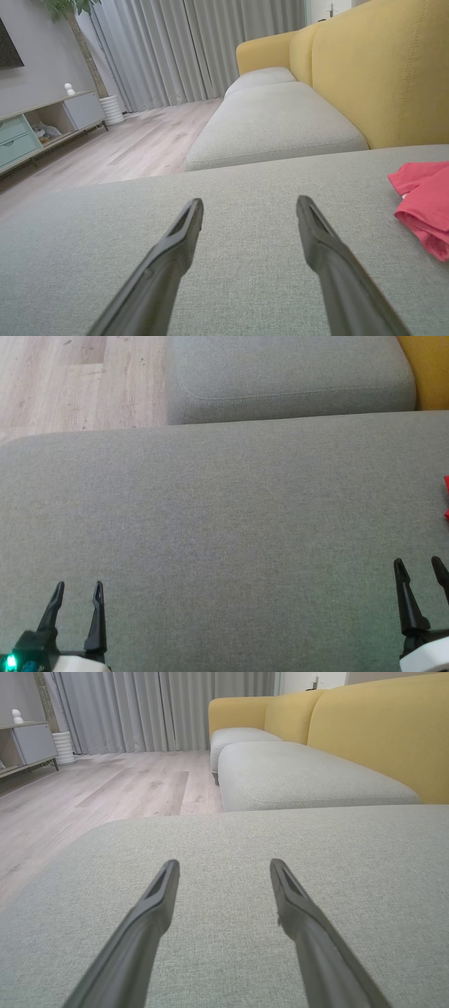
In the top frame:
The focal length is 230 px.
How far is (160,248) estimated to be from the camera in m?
0.08

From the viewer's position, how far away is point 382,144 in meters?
0.59

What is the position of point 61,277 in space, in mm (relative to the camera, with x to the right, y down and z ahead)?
(-217, 147, 311)

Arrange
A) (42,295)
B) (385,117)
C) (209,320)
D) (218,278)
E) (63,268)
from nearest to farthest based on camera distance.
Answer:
1. (209,320)
2. (218,278)
3. (42,295)
4. (63,268)
5. (385,117)

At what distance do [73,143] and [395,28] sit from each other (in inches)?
128.04

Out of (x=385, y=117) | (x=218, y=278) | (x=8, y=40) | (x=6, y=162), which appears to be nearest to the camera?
(x=218, y=278)

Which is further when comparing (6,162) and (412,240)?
(6,162)

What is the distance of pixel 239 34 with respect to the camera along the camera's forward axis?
3.42 metres

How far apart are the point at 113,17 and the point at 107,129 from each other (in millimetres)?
1702

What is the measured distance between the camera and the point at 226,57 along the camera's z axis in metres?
3.58

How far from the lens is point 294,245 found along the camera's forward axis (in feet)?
0.86

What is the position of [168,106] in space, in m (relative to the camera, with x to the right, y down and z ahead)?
(-0.914, -1.025, 4.007)

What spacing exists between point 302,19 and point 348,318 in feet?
13.01

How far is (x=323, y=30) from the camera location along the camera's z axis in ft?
3.98

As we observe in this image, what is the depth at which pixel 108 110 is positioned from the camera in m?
3.27

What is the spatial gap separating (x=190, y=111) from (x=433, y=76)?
2909 millimetres

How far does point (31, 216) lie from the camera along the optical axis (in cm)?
51.9

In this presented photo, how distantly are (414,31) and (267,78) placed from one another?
5.221 ft

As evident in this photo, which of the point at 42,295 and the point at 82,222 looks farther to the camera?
the point at 82,222

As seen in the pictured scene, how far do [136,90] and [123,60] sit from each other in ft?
1.52

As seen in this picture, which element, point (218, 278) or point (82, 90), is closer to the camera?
point (218, 278)

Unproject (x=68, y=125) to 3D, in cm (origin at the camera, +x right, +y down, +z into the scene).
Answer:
(-164.5, -44.4, 261.8)

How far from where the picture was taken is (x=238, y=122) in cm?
84.4
